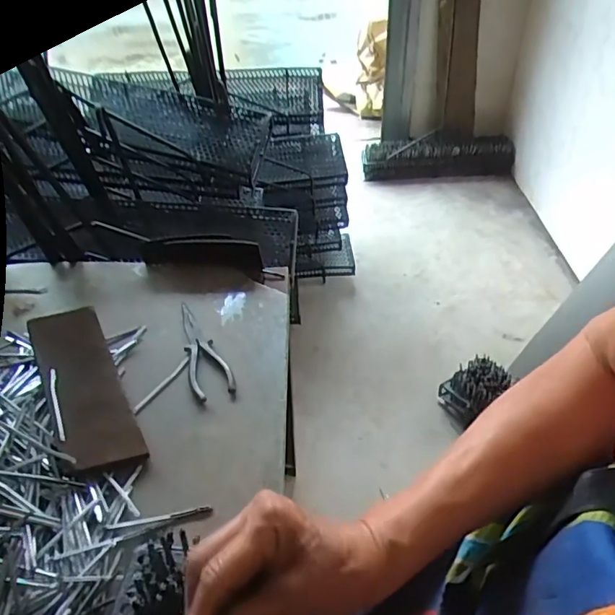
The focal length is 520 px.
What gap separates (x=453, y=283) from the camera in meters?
1.575

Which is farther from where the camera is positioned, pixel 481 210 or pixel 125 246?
pixel 481 210

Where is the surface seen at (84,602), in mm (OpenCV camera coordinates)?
(-185, 244, 428)

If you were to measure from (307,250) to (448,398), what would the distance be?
58.4 cm

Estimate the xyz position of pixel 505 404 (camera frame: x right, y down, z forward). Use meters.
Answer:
(0.136, 0.066, 0.354)

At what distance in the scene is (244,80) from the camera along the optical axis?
135.0cm

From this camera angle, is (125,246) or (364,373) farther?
(364,373)

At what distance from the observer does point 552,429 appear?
0.329m

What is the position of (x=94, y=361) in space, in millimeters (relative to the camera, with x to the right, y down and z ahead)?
(-267, 67, 650)

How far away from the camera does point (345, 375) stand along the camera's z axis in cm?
127.4

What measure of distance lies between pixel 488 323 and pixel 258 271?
33.55 inches

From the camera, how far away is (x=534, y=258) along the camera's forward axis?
1.601 m

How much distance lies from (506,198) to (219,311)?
1.517 meters

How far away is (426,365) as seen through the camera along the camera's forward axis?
1337mm

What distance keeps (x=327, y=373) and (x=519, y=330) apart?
21.31 inches

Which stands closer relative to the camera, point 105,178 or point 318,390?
point 105,178

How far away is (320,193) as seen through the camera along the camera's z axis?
137.3cm

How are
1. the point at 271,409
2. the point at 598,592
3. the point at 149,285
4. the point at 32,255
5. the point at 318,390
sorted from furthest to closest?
the point at 318,390 → the point at 32,255 → the point at 149,285 → the point at 271,409 → the point at 598,592

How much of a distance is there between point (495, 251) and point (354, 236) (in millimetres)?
459

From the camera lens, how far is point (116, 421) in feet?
1.913

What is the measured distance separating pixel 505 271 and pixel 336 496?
915 mm

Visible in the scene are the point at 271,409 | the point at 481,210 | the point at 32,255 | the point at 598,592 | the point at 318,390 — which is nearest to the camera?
the point at 598,592

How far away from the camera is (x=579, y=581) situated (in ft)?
0.867
